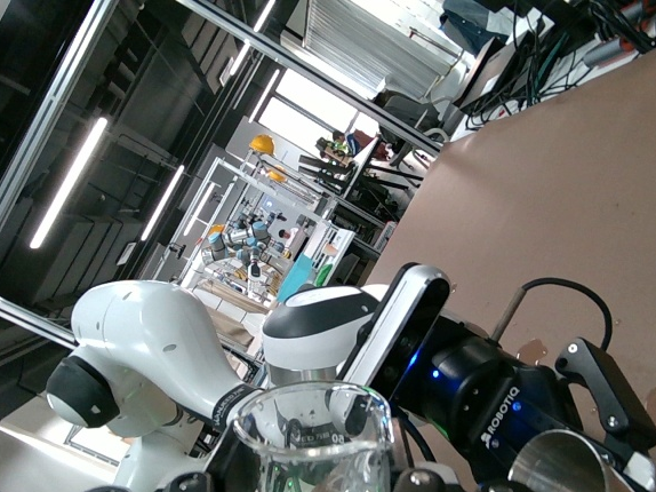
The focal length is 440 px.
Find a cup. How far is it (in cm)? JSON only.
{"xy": [319, 435], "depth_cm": 16.2}
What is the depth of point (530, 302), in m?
0.61
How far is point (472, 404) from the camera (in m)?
0.28
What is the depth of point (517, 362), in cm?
28.2
